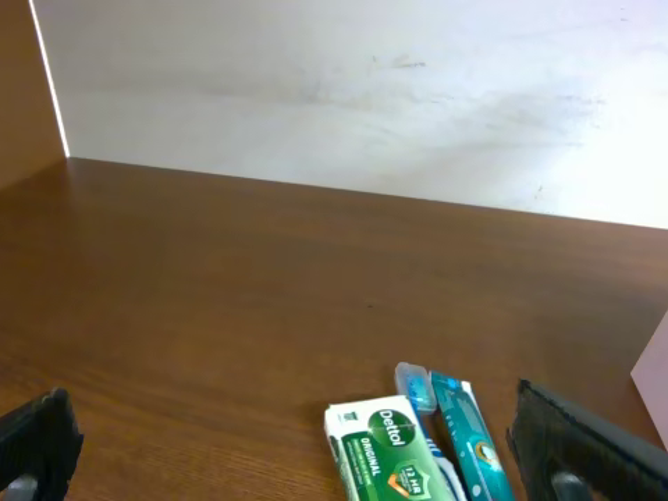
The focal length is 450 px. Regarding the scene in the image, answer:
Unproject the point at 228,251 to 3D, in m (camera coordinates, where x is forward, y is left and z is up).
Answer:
(0.489, 0.116, -0.001)

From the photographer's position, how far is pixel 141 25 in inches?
23.92

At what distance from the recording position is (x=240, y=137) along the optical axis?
65.5 cm

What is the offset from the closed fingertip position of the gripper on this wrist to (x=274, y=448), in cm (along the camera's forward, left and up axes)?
(18.6, 2.9, -9.1)

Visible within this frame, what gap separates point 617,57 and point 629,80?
29mm

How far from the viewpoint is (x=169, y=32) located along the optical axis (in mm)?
604

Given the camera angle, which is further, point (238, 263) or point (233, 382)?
point (238, 263)

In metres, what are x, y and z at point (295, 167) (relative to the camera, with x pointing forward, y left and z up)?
(0.659, 0.057, 0.121)

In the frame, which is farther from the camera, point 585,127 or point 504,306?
point 585,127

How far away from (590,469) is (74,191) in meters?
0.68

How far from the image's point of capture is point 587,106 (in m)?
0.54

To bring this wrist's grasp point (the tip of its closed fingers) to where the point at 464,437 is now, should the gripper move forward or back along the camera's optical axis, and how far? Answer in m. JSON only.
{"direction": "forward", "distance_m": 0.184}

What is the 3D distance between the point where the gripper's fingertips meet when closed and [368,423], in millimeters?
187

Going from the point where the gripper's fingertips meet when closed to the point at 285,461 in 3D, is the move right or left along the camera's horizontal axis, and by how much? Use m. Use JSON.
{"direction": "left", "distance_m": 0.021}

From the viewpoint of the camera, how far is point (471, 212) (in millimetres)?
603

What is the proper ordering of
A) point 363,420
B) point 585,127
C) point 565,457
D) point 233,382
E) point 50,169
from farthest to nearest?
1. point 50,169
2. point 585,127
3. point 233,382
4. point 363,420
5. point 565,457

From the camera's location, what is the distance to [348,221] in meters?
0.56

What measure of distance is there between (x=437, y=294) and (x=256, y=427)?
220mm

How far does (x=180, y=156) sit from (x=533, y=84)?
49.9 centimetres

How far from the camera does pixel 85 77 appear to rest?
2.175 ft

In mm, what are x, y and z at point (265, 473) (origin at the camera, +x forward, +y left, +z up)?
(265, 41, -133)

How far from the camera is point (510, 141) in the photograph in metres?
0.58

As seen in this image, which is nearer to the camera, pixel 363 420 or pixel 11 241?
pixel 363 420

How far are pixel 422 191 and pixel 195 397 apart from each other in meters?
0.43

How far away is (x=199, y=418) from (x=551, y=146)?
509mm

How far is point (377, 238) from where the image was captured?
0.53m

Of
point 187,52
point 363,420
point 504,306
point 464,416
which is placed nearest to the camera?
point 363,420
